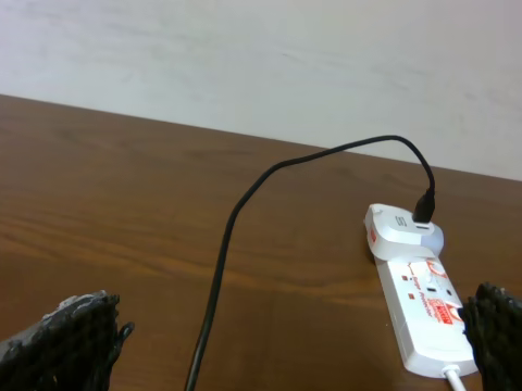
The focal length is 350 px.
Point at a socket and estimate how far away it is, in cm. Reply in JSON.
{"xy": [424, 310], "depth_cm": 29.6}
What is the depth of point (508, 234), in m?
0.46
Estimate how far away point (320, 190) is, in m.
0.48
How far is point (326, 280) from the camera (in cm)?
34.1
